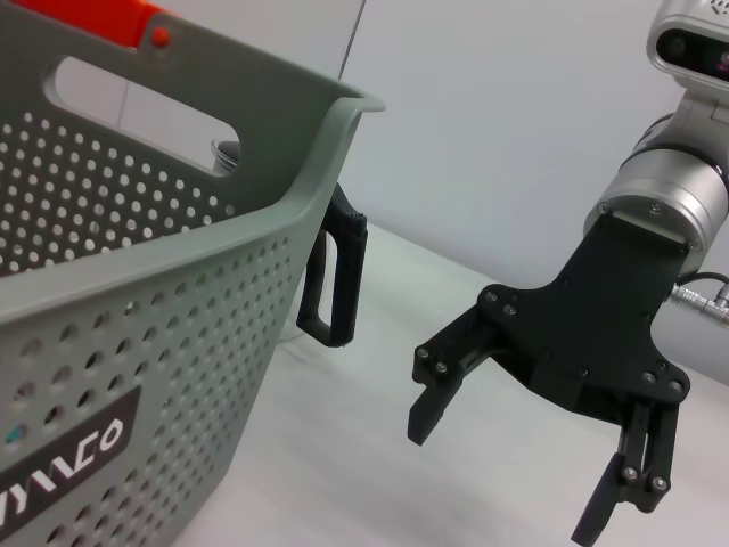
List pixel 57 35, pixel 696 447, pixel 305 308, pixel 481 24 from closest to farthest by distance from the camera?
pixel 57 35
pixel 305 308
pixel 696 447
pixel 481 24

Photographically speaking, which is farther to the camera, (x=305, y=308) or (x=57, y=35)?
(x=305, y=308)

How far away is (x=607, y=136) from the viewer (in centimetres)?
79.2

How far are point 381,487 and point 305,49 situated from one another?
0.607 metres

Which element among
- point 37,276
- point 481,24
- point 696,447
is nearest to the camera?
point 37,276

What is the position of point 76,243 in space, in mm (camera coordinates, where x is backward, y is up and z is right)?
(-371, 19, -149)

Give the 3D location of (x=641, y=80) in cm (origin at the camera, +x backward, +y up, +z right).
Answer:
(-76.8, 21.7, 31.2)

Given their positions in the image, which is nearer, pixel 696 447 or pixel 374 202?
pixel 696 447

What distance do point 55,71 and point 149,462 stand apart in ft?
0.770

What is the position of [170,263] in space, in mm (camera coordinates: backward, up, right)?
(-156, 3, -42)

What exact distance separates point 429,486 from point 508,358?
109 mm

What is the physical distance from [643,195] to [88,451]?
268mm

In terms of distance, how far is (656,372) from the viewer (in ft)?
0.968

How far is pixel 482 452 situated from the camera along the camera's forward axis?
450mm

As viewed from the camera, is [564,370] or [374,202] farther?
[374,202]

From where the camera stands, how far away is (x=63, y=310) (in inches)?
5.19

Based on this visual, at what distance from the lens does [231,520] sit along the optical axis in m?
0.315

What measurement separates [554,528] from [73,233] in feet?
1.021

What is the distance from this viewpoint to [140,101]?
76.6 cm

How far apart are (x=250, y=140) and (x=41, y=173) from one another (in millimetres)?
119

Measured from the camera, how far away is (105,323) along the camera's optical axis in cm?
15.5

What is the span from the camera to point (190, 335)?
20.1 centimetres

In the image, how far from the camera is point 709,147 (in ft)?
1.126
